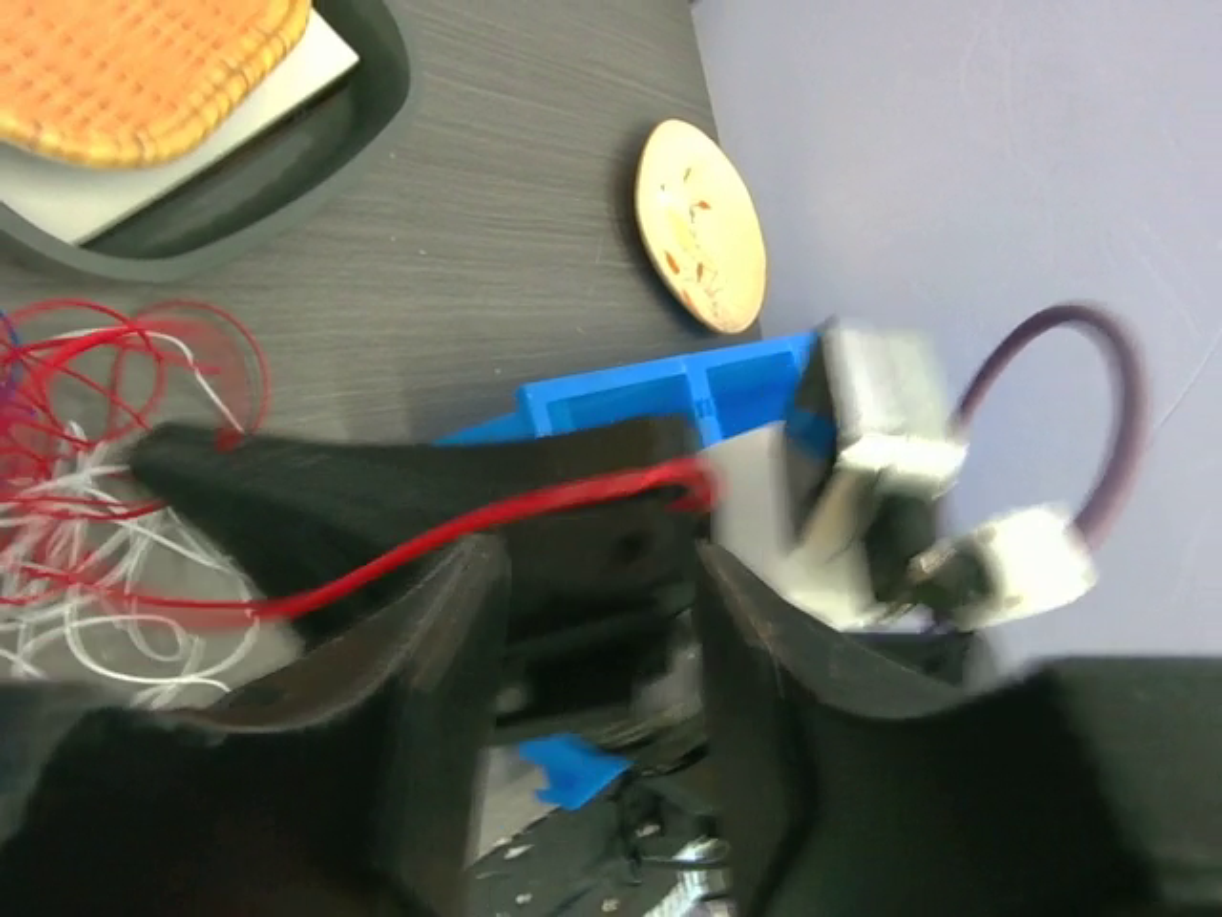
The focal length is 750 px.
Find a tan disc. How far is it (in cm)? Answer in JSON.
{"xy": [697, 220], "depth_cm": 71.6}
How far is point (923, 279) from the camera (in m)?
0.730
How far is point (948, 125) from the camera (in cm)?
69.8
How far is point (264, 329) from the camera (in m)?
0.396
